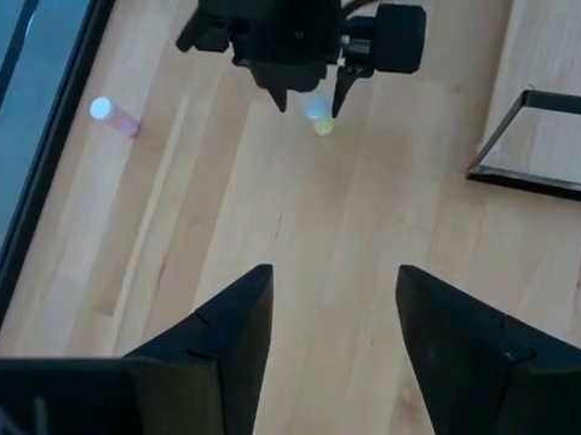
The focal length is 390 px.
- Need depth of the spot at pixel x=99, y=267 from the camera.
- 47.9 cm
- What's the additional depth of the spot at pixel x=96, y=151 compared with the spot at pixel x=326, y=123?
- 7.5 cm
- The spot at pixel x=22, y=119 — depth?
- 163.2 cm
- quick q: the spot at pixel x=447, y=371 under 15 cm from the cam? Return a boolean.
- True
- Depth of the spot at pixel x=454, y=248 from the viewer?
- 39.6 cm
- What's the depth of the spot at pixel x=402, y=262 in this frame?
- 40.5 cm
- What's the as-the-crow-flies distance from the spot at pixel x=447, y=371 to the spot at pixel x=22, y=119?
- 197.7 cm
